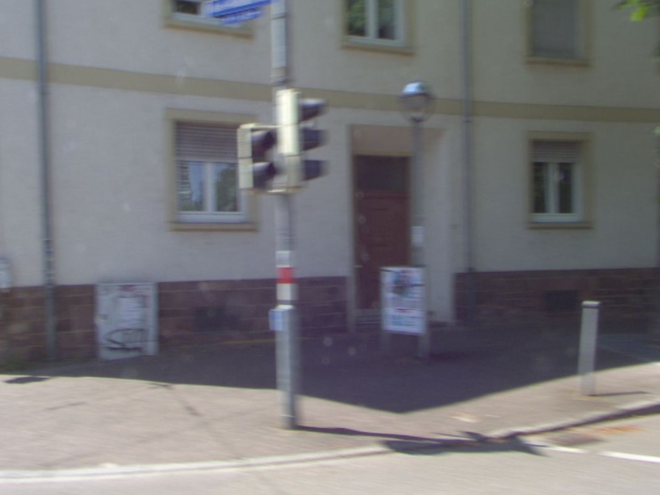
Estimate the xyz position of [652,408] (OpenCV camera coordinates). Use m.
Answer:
(3.25, 1.57, 6.89)

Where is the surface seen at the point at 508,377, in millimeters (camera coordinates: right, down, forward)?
(2165, 1522, 8221)

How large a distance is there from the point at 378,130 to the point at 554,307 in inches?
190

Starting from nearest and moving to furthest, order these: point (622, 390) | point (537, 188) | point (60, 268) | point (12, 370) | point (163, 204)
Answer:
point (622, 390) → point (12, 370) → point (60, 268) → point (163, 204) → point (537, 188)

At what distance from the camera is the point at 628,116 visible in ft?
44.9

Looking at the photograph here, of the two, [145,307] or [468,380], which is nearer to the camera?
[468,380]

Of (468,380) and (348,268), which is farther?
(348,268)

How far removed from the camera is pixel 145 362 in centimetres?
920

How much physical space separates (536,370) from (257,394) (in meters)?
3.57

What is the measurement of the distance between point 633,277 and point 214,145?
8.59 metres

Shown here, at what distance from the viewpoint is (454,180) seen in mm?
12502

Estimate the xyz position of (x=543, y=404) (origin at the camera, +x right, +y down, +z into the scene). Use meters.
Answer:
(2.24, 1.59, 7.11)

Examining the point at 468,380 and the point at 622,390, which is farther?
the point at 468,380

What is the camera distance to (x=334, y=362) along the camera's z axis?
30.2 ft

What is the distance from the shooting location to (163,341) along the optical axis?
10161mm

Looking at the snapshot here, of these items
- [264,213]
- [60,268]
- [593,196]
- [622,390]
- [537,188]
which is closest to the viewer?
[622,390]

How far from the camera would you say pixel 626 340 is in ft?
34.2

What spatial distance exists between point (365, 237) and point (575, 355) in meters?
4.54

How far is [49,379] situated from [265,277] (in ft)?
12.7

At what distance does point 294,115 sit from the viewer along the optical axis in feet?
20.0

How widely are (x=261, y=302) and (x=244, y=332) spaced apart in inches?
21.6

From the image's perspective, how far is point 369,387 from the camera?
7.95 m

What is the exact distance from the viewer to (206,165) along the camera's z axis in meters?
10.7
